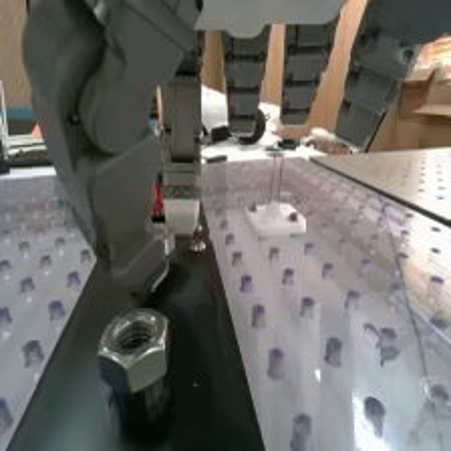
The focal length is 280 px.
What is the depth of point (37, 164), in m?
0.79
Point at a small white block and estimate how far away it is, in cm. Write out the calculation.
Position in the image: (274, 220)
Opposite edges: (248, 219), (305, 219)
Size in the image = 305 - 248 = 57 px
True size ~ 4.1 cm
Depth = focal length * true size / size in the image = 280 * 4.1 / 57 = 20.1 cm
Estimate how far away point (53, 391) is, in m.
0.09
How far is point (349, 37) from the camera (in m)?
2.55
